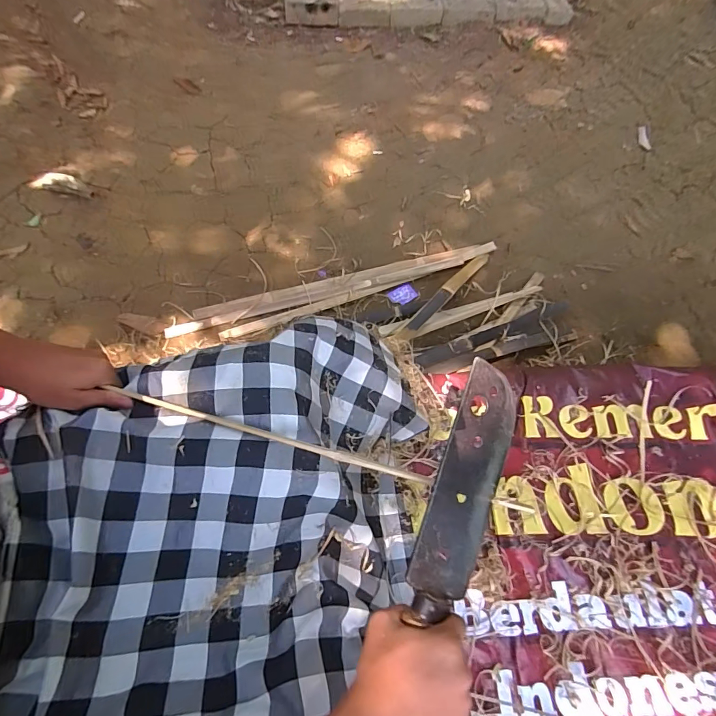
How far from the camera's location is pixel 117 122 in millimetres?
1548

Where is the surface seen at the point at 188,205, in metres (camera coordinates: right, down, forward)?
(-0.562, -0.494, 1.376)

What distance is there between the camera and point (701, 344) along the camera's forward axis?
1248mm

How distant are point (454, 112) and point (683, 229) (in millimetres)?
876

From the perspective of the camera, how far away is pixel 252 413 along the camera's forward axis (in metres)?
0.43

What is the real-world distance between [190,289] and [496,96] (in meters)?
1.33

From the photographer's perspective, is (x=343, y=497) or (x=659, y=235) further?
(x=659, y=235)

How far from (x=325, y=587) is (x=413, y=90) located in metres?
1.73

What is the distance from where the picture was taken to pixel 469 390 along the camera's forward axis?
38.5cm

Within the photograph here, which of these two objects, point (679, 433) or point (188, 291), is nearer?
point (679, 433)

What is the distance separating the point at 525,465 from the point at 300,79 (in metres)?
1.66

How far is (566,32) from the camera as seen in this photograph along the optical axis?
174.6cm

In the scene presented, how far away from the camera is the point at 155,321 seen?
116.2cm

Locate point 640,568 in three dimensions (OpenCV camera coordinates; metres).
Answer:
(0.376, 0.283, 0.538)

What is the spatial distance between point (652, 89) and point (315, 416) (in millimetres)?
1974

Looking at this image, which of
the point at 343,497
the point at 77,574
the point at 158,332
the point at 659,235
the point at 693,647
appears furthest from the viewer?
the point at 659,235

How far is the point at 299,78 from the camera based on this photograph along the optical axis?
5.377ft

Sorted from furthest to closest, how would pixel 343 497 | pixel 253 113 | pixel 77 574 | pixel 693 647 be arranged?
pixel 253 113 > pixel 693 647 > pixel 343 497 > pixel 77 574

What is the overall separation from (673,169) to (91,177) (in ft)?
6.57

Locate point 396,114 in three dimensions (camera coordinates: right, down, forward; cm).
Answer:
(13.5, -87.6, 156.8)

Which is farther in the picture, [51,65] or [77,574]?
[51,65]

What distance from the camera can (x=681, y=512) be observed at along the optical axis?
1.937 ft

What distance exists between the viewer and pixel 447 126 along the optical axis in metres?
1.56
